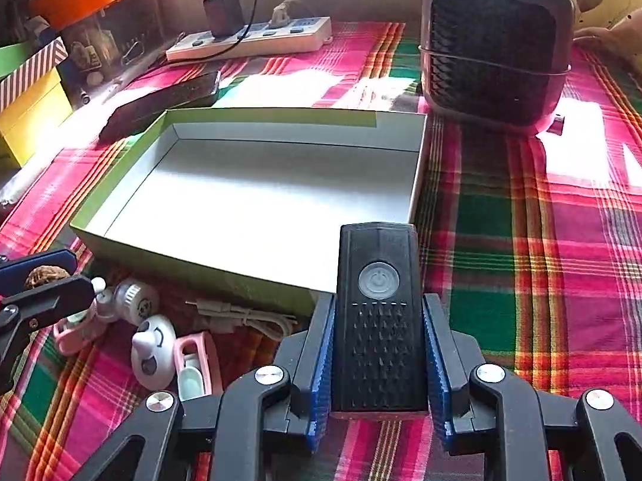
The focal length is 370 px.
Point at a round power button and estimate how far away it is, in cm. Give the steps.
Position in the image: (379, 280)
Endpoints: (360, 271), (397, 289)
Size in pixels = sqrt((397 - 360)^2 + (289 - 271)^2) = 41 px
Actual size: about 1.3 cm
Depth = focal length * actual size / size in pixels = 370 * 1.3 / 41 = 11.7 cm
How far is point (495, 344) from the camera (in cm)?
17.2
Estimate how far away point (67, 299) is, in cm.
12.4
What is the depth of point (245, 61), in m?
0.433
